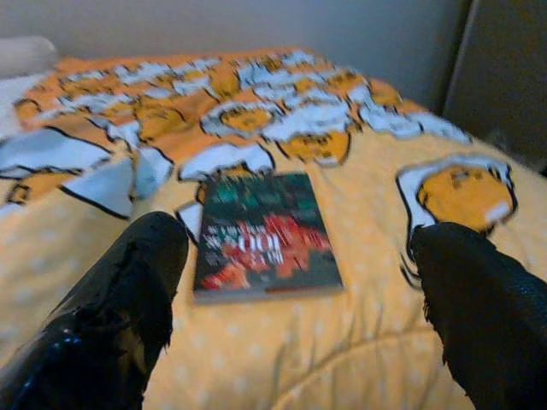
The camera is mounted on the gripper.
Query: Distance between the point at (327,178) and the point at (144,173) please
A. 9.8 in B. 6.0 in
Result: A
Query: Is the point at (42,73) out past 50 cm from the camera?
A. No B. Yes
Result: B
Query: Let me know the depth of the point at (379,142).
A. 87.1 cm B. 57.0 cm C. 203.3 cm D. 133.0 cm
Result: B
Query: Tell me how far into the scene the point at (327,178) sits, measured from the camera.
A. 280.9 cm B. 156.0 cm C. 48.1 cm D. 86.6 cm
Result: C
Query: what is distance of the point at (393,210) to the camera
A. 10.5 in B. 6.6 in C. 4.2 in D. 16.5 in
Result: D
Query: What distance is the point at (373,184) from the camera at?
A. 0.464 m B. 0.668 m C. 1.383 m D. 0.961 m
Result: A
